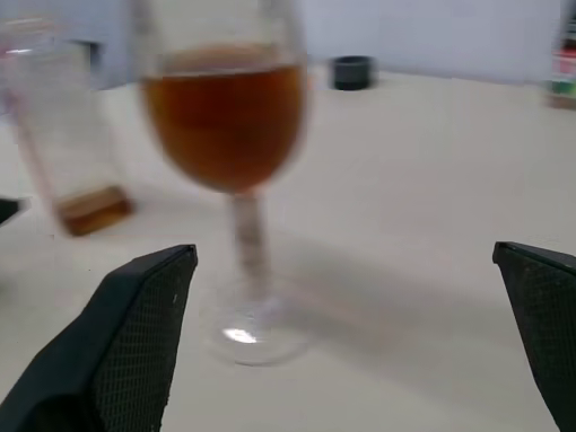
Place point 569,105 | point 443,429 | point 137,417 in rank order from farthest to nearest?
1. point 569,105
2. point 443,429
3. point 137,417

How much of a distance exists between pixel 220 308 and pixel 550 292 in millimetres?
206

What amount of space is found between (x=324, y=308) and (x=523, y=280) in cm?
17.1

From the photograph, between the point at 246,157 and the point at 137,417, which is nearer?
the point at 137,417

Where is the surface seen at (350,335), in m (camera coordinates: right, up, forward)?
(0.033, -0.063, 0.233)

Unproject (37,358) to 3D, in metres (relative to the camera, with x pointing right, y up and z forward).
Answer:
(-0.034, -0.020, 0.062)

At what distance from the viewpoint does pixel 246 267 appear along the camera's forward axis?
9.16 inches

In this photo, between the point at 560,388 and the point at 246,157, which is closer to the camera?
the point at 560,388

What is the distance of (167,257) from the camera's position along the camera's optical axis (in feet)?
0.295

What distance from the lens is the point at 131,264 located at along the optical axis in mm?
84

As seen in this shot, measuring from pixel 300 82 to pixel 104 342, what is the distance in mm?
157

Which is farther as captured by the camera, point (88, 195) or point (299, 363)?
point (88, 195)

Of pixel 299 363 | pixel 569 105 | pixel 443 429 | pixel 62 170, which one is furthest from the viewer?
pixel 569 105

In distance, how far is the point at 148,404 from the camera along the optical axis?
7.3 centimetres

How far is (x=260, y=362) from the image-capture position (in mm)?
224

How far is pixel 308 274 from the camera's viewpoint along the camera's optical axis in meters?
0.280

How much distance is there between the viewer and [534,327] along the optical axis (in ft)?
0.278

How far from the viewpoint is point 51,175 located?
0.344m

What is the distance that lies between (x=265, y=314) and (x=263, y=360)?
3.3 centimetres

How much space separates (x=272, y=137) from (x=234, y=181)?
0.026 m

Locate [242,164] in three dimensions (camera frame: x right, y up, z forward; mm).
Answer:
(-19, 22, 186)

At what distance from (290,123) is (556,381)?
14.2 centimetres

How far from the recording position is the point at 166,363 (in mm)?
81
